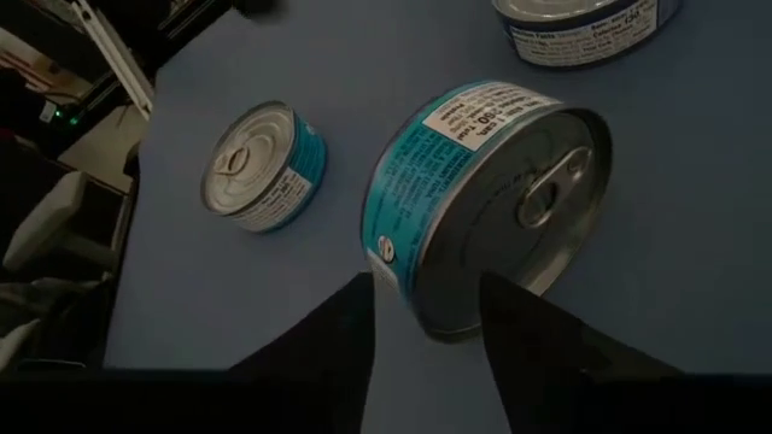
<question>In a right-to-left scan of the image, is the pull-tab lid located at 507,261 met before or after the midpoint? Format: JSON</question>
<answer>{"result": "before"}</answer>
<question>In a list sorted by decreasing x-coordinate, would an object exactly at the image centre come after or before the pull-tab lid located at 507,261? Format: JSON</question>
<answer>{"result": "after"}</answer>
